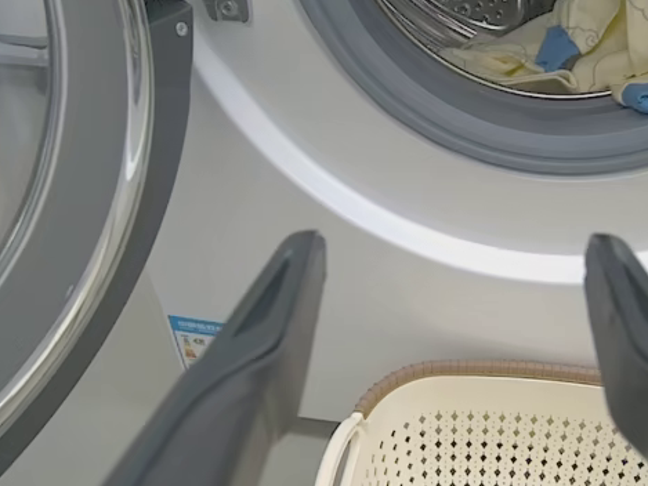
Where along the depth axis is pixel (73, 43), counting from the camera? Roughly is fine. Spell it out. twenty-nine centimetres
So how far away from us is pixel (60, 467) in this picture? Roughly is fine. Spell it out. sixty-five centimetres
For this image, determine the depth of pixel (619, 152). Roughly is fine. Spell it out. thirty-eight centimetres
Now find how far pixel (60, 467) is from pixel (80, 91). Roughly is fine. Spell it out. forty-five centimetres
